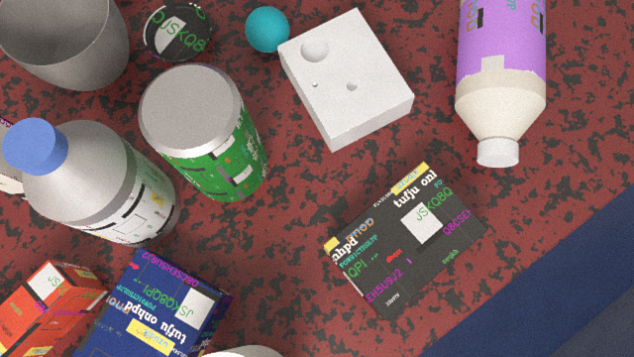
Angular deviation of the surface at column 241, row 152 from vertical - 0 deg
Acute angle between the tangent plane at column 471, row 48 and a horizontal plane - 57 deg
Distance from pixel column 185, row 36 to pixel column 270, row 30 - 9.5 cm
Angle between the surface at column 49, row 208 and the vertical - 34 deg
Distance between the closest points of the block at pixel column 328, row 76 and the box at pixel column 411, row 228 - 5.3 cm
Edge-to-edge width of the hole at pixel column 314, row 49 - 2.4 cm
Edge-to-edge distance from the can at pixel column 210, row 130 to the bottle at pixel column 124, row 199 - 1.6 cm
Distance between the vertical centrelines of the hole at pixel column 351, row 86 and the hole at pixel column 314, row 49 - 4.7 cm
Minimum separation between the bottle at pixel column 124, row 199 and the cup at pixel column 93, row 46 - 7.7 cm
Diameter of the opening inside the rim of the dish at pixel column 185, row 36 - 6.1 cm
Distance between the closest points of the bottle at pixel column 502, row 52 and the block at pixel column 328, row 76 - 3.3 cm
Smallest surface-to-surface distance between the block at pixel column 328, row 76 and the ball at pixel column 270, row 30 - 0.8 cm
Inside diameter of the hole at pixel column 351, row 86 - 0.9 cm
